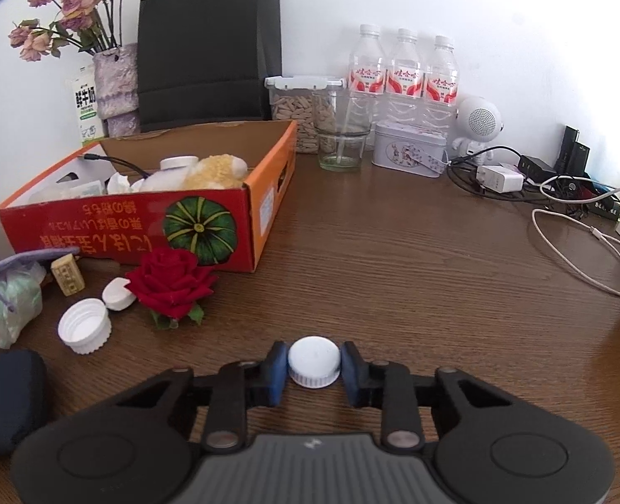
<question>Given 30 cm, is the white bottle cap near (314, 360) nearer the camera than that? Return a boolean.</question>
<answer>true</answer>
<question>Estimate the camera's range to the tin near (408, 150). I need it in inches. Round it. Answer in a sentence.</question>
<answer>The tin near (408, 150) appears at a camera distance of 16 in.</answer>
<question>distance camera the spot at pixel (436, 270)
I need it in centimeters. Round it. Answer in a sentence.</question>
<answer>The camera is separated from the spot at pixel (436, 270) by 24 cm.</answer>
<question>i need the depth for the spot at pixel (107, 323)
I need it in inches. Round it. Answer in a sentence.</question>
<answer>Looking through the camera, the spot at pixel (107, 323) is about 7 in away.</answer>
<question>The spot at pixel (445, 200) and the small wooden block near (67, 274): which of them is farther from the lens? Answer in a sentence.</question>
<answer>From the camera's viewpoint, the farther of the spot at pixel (445, 200) and the small wooden block near (67, 274) is the spot at pixel (445, 200).</answer>
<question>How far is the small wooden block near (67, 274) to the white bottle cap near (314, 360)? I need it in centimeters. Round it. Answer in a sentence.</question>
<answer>The real-world distance between the small wooden block near (67, 274) and the white bottle cap near (314, 360) is approximately 22 cm.</answer>
